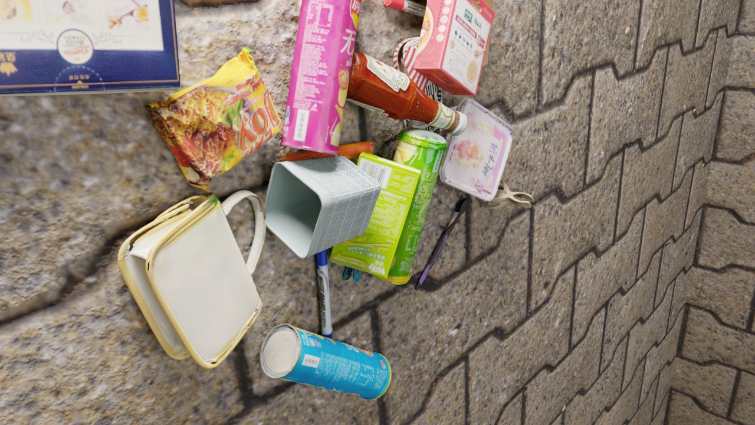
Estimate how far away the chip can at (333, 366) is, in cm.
76.2
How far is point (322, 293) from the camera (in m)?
0.750
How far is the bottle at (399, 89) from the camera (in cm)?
72.3
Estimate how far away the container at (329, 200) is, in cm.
66.0
